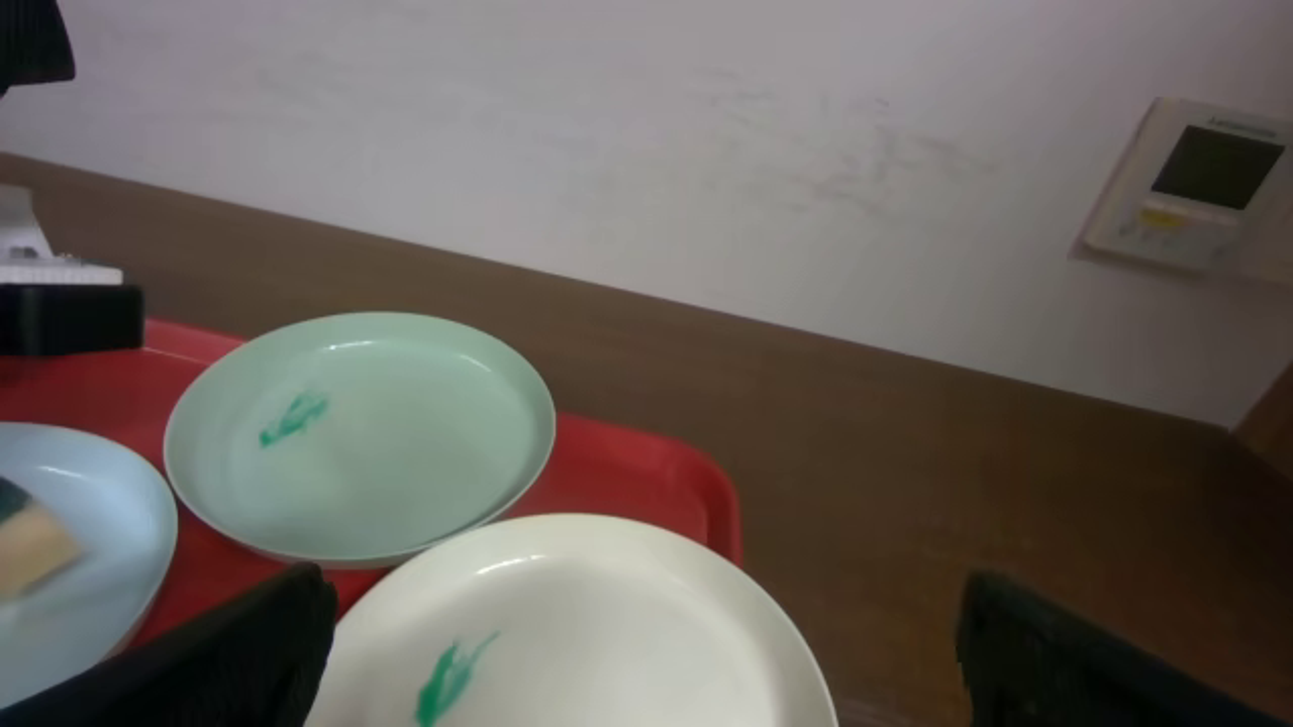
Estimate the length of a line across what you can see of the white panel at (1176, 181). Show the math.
True size ~ 13.7 cm
Opposite edges: (1120, 167), (1279, 207)
Size in the image = sqrt((1279 - 1120)**2 + (207 - 167)**2) = 164 px
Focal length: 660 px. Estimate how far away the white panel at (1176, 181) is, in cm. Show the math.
Distance = focal length * true size / size in the image = 660 * 13.7 / 164 = 55.1 cm
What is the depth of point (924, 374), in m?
0.61
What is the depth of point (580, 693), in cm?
25.6
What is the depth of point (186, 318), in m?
0.44
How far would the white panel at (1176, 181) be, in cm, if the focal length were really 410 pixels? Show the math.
Distance = focal length * true size / size in the image = 410 * 13.7 / 164 = 34.2 cm
